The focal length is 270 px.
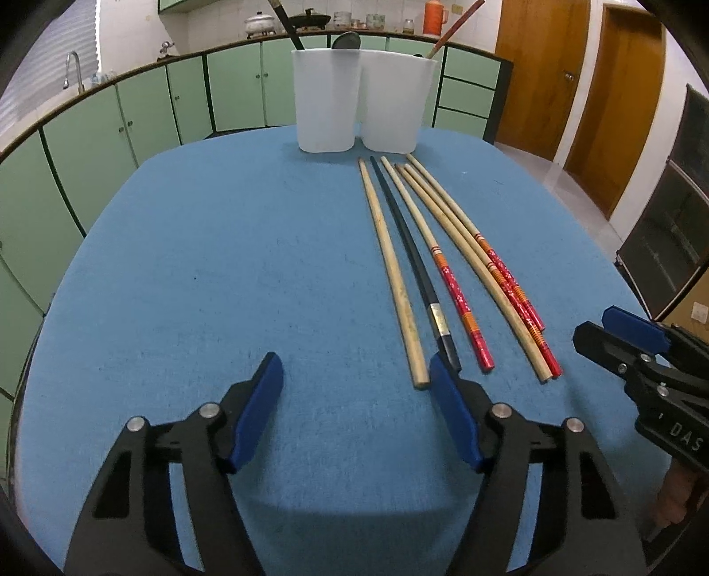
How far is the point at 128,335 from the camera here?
12.5cm

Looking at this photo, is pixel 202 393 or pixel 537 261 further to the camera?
pixel 537 261

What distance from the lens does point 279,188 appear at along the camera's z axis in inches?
8.93

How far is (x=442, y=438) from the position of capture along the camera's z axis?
0.346ft

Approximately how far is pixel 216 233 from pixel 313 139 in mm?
160

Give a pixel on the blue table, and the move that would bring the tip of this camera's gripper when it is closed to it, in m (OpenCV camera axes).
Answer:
[199,266], offset (-0.108, -0.052, 0.034)

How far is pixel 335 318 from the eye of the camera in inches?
5.69

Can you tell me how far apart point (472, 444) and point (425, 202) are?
198mm

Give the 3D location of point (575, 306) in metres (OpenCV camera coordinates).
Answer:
(0.167, 0.012, 0.158)

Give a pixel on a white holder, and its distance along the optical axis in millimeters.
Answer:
(394, 102), 239 millimeters

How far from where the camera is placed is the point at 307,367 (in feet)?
0.41

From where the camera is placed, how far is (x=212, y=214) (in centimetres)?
20.2

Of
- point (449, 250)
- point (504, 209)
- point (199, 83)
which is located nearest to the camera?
point (449, 250)

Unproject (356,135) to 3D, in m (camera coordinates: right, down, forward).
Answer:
(-0.001, -0.199, 0.307)

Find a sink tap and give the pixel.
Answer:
(79, 72)

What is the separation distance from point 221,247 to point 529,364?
21.3 cm

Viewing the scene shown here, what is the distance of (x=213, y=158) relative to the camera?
0.910ft

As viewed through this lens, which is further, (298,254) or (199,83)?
(199,83)

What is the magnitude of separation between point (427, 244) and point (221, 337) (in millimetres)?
144

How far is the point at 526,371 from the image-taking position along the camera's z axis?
126 mm
